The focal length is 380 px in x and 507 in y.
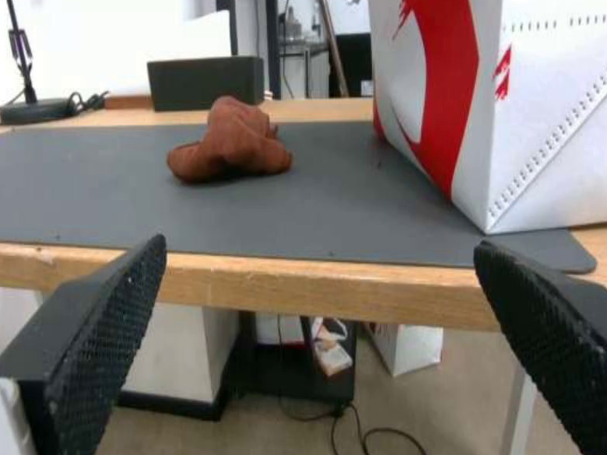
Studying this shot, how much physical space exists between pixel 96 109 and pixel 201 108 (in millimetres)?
315

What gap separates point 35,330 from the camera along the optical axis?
6.9 centimetres

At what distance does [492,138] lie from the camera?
0.273 metres

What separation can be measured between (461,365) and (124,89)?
4.111 feet

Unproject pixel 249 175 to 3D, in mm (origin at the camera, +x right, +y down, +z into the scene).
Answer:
(-59, -42, 413)

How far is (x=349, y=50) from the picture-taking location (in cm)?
267.2

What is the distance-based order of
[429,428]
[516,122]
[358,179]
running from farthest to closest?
[429,428] → [358,179] → [516,122]

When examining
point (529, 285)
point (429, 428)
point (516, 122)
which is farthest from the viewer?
point (429, 428)

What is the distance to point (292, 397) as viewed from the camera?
118.8 cm

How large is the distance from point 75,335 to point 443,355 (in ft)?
4.727

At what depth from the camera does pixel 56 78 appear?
103.3 cm

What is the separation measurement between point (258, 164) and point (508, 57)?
237mm

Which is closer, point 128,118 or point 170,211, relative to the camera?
point 170,211

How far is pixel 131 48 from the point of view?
0.972 metres

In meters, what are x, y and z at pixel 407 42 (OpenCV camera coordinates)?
(0.095, -0.127, 0.353)

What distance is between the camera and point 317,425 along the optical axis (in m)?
1.160

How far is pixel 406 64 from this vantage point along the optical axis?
0.361 meters

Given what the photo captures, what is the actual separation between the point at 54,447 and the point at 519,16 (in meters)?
0.289

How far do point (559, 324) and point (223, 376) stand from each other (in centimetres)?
125.8

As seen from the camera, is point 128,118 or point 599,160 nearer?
point 599,160

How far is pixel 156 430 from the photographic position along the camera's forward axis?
3.858 ft

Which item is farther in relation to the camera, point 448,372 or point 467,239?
point 448,372

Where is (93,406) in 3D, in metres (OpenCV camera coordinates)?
(-0.042, 0.027, 0.073)
